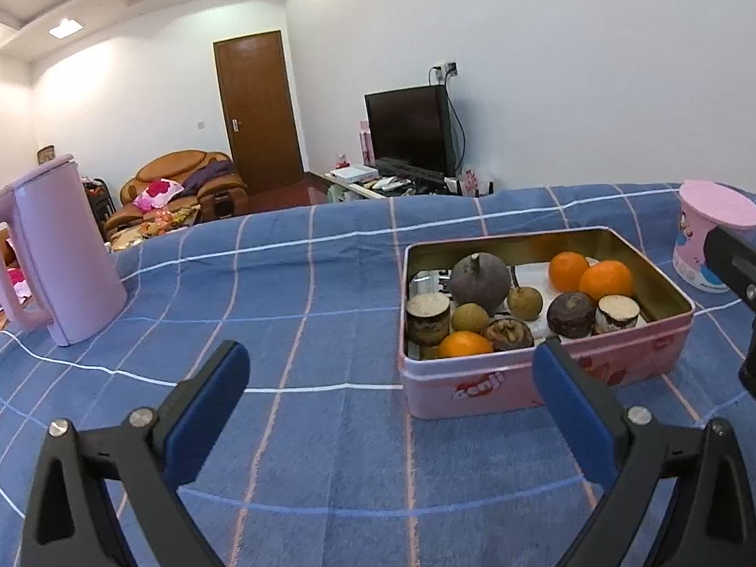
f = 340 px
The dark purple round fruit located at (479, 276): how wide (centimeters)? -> 4.9cm.
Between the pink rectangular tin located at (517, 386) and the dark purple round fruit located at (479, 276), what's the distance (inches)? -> 3.9in.
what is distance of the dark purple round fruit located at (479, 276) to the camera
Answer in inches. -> 10.0in.
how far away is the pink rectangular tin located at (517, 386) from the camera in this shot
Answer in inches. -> 6.8in.
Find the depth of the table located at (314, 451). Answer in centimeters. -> 17.1cm.
